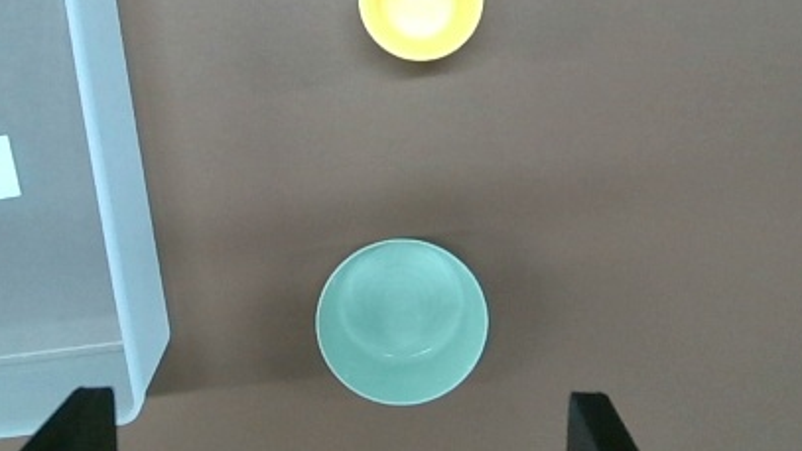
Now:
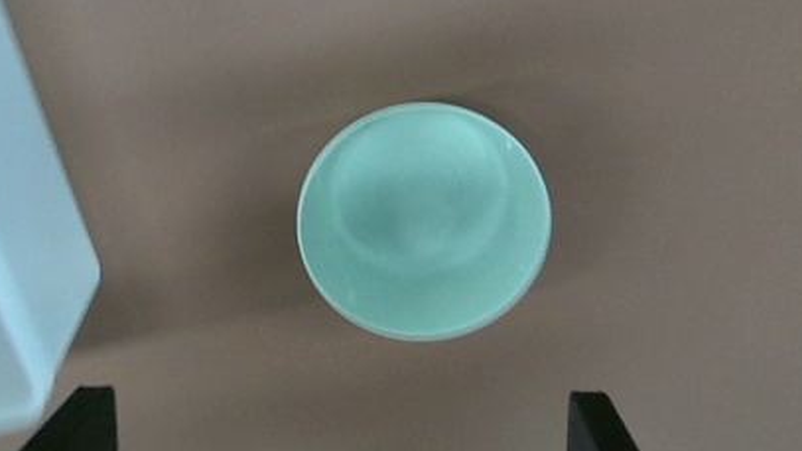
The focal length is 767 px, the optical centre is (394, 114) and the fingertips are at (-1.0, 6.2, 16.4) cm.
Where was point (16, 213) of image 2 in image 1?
[136, 285]
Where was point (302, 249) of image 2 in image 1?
[318, 334]
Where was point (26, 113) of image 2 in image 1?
[144, 219]
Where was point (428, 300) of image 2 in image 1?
[400, 380]
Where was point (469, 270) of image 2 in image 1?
[431, 361]
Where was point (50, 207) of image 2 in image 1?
[150, 286]
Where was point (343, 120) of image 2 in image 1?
[354, 246]
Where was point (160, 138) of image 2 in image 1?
[228, 246]
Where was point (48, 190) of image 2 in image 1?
[150, 273]
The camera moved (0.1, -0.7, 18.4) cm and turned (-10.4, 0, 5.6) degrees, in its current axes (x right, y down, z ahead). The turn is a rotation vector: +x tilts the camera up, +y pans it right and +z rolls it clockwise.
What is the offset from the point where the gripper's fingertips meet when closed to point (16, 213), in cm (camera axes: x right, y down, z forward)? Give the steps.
Match in image 1: (136, 285)
Lens distortion: small
With the camera's turn undone = (136, 285) rotated by (10.4, 0, -5.6) degrees = (153, 167)
Parallax in x = 153 - 16 = 137 px
Pixels from centre = 153 - 394 = -241 px
Depth = (focal length * move right - pixels from centre * move ahead) / parallax = (767 * 0.1 - (-241) * 18.4) / 137 = (76.7 - (-4434.4)) / 137 = 4511.1 / 137 = 32.9 cm
Right of the camera ≈ -16.4 cm
Down from the camera ≈ 4.3 cm
From the fingertips = (right, down, depth) - fingertips = (-16.4, 4.3, 32.9) - (-1.0, 6.2, 16.4) = (-15.4, -1.9, 16.5) cm
Would the fingertips close on that exact spot? no
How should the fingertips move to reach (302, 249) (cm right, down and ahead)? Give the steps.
Match in image 1: (318, 334)
Lens distortion: small
With the camera's turn undone = (318, 334) rotated by (10.4, 0, -5.6) degrees = (335, 196)
Parallax in y = 196 - 249 = -53 px
Pixels from centre = 196 - 114 = 82 px
Depth = (focal length * move down - pixels from centre * move ahead) / parallax = (767 * (-0.7) - 82 * 18.4) / (-53) = (-536.9 - 1508.8) / (-53) = -2045.7 / (-53) = 38.6 cm
Right of the camera = (x - centre x) * depth / focal length = (302 - 394) * 38.6 / 767 = -4.6 cm
Down from the camera = (y - centre y) * depth / focal length = (249 - 114) * 38.6 / 767 = 6.8 cm
From the fingertips = (right, down, depth) - fingertips = (-4.6, 6.8, 38.6) - (-1.0, 6.2, 16.4) = (-3.6, 0.6, 22.2) cm
Would the fingertips close on that exact spot? no
